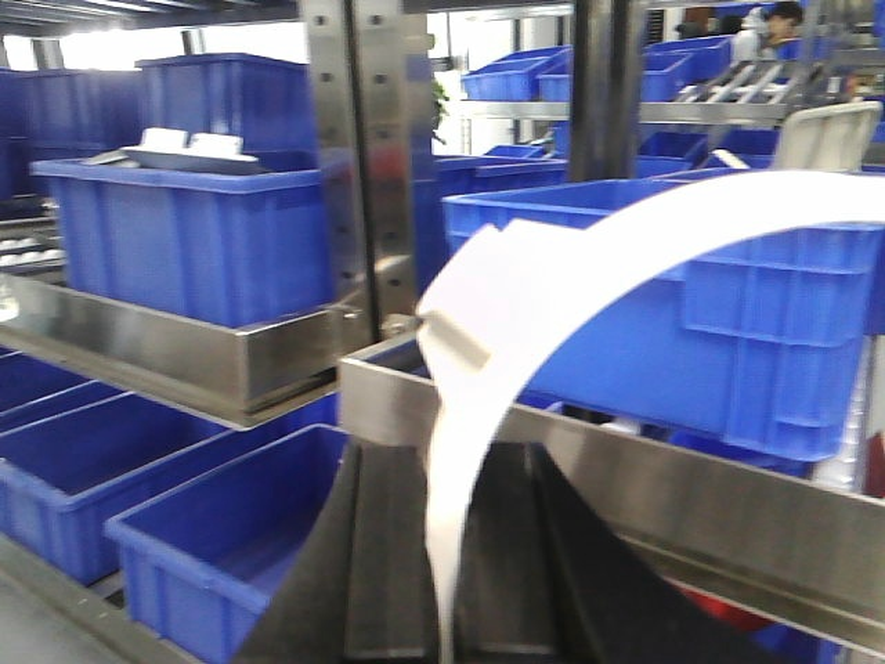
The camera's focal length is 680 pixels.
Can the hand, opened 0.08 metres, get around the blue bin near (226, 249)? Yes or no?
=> no
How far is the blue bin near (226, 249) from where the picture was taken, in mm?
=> Roughly 677 millimetres from the viewpoint.
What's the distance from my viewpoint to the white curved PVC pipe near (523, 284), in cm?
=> The white curved PVC pipe near (523, 284) sits about 10.2 centimetres away.
